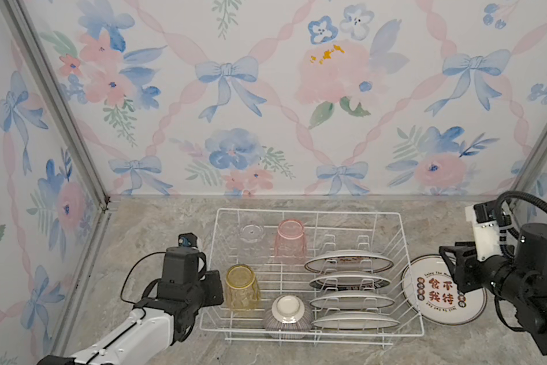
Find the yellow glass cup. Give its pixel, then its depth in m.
(244, 288), 0.917 m
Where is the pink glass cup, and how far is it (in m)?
(293, 247), 1.018 m
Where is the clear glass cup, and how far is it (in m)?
(253, 231), 1.018 m
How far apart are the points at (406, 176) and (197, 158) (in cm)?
58.2
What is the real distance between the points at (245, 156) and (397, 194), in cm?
45.7
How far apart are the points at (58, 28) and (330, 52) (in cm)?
57.5
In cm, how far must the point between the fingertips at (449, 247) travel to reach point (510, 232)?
14.7
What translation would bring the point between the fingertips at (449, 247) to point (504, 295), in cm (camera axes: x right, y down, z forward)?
2.8, 7.0, -14.6
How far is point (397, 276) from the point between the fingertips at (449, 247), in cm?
20.7
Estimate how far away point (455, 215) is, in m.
1.200
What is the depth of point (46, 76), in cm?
94.2
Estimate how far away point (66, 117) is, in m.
1.026
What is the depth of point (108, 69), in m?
0.970
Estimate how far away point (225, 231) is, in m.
1.159
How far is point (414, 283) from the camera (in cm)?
104.4
